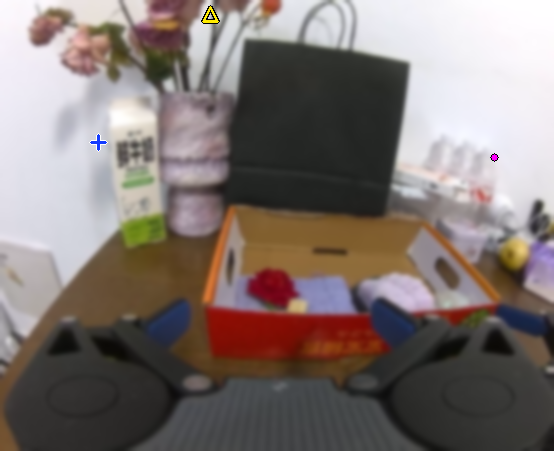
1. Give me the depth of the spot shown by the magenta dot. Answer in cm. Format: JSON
{"answer_cm": 47.5}
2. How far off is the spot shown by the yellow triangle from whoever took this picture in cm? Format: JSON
{"answer_cm": 40.4}
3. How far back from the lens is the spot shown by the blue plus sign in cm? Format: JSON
{"answer_cm": 50.6}
